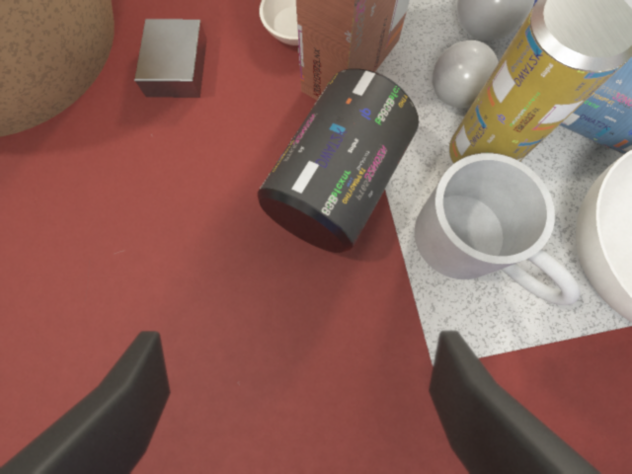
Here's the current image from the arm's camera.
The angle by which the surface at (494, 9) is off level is 62°.
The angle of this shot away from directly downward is 17°.
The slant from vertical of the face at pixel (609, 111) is 22°.
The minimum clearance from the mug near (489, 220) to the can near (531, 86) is 1.1 cm.
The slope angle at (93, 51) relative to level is 74°.
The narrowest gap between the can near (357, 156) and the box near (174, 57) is 10.6 cm.
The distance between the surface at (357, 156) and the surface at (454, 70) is 12.1 cm.
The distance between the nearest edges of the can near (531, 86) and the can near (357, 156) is 3.4 cm.
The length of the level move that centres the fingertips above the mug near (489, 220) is 14.4 cm.
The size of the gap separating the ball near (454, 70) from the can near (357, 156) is 4.5 cm.
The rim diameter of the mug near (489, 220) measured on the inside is 6.4 cm.
